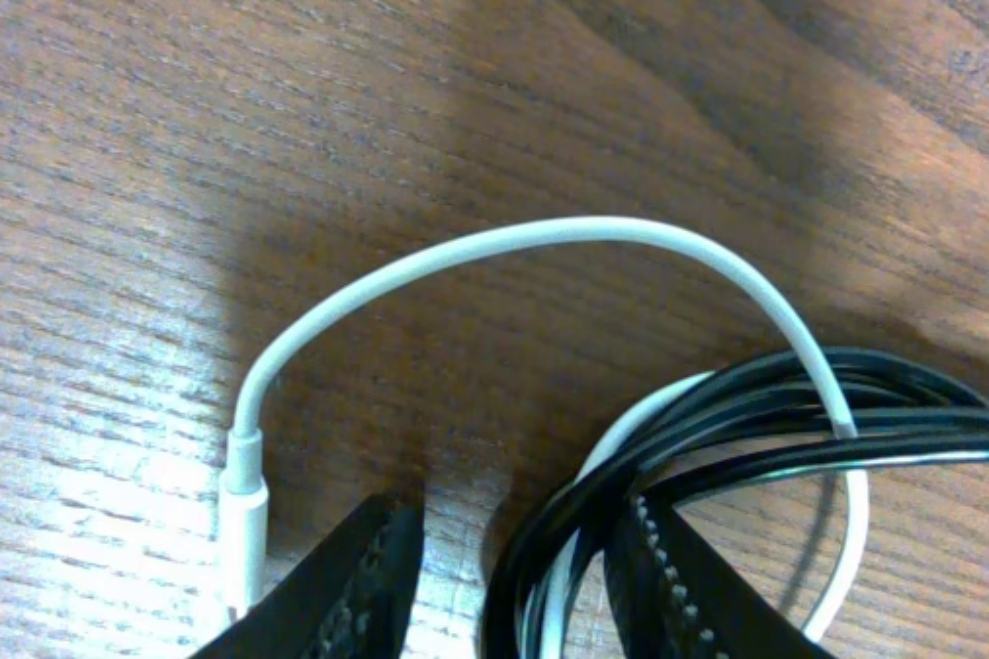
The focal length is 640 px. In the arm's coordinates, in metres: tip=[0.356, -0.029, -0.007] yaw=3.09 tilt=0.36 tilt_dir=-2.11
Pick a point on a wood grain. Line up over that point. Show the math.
Wood grain: at (194, 130)
Spot straight below the gripper: (502, 514)
Gap right in the image ≈ -0.043 m
Gap up in the image ≈ 0.058 m
Image right, in the arm's axes = (cos(yaw), sin(yaw)) = (cos(3.09), sin(3.09)) = (-0.999, 0.052)
Image up, in the arm's axes = (-sin(yaw), cos(yaw)) = (-0.052, -0.999)
Move = gap right * image right + gap up * image up = -0.043 * (-0.999, 0.052) + 0.058 * (-0.052, -0.999) = (0.040, -0.060) m
Target = tip + move = (0.356, -0.029) + (0.040, -0.060) = (0.396, -0.089) m
Distance to move = sqrt(0.040^2 + (-0.060)^2) = 0.072 m
Lined up before moving (within 0.02 m)? 0.072 >= 0.02, so no
